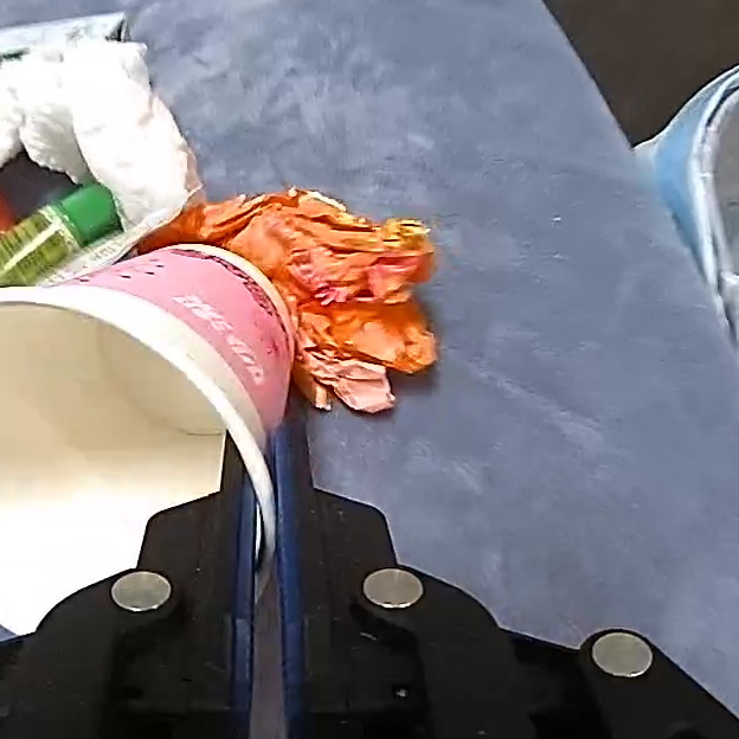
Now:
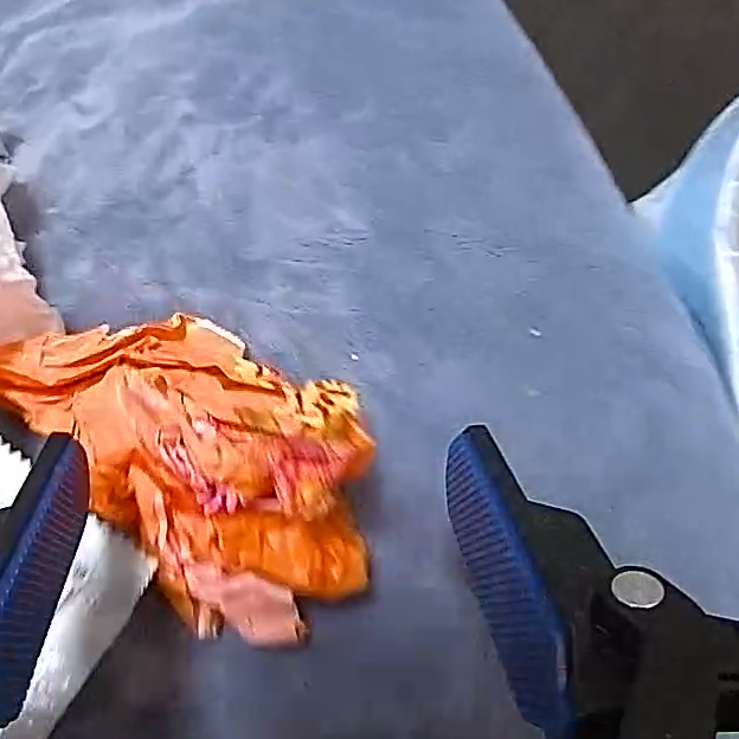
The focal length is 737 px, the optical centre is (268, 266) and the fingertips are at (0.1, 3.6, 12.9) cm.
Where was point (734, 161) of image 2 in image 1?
[709, 112]
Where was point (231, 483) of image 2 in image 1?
[341, 282]
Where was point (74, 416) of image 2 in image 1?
[229, 249]
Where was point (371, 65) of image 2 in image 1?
[436, 39]
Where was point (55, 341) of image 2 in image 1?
[206, 208]
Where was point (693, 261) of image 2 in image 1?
[677, 183]
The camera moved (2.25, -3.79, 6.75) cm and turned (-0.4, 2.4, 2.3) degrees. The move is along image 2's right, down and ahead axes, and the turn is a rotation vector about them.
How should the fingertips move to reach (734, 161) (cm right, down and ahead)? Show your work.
Same point in image 1: (709, 112)
Lens distortion: too large to triangulate
Depth by eye ≈ 18.8 cm
Right of the camera ≈ 14.1 cm
Down from the camera ≈ -3.2 cm
Offset = (right, down, depth) - fingertips = (14.1, -3.2, 18.8) - (0.1, 3.6, 12.9) = (14.0, -6.8, 5.9) cm
Is that point where the fingertips would close? no
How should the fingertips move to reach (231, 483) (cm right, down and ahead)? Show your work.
Same point in image 1: (341, 282)
Lens distortion: small
Corrected for the turn = (341, 282) rotated by (0.4, -2.4, -2.3) degrees = (310, 274)
Disparity in y = 274 - 483 = -209 px
Pixels from centre = 274 - 266 = 8 px
Depth = (focal length · move down - pixels from centre · move ahead) / disparity = (737 · (-3.79) - 8 · 6.75) / (-209) = (-2793.23 - 54) / (-209) = -2847.23 / (-209) = 13.6 cm
Right of the camera = (x - centre x) · depth / focal length = (231 - 268) · 13.6 / 737 = -0.7 cm
Down from the camera = (y - centre y) · depth / focal length = (483 - 266) · 13.6 / 737 = 4.0 cm
Offset = (right, down, depth) - fingertips = (-0.7, 4.0, 13.6) - (0.1, 3.6, 12.9) = (-0.8, 0.4, 0.7) cm
Is that point where the fingertips would close? maybe
